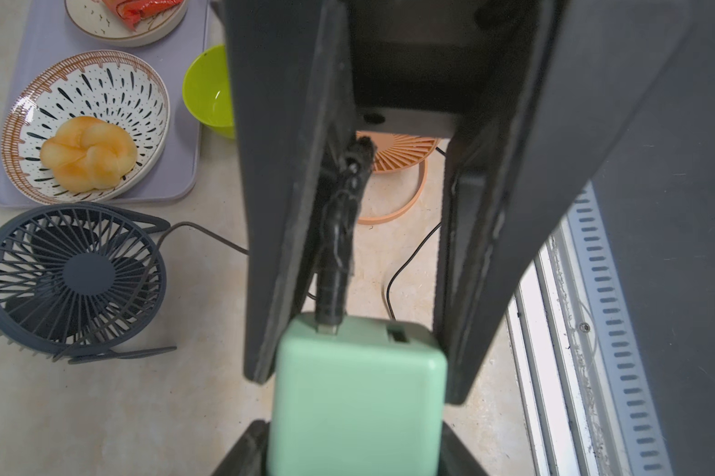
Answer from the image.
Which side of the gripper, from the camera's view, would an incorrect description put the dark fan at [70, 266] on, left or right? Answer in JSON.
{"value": "right"}

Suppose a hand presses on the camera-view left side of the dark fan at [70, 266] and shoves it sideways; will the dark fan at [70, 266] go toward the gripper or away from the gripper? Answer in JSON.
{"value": "toward the gripper"}

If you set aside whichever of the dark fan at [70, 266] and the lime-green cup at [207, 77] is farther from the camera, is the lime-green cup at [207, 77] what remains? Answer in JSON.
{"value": "no"}

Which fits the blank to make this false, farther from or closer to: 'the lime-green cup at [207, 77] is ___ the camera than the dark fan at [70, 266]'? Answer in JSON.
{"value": "closer to"}

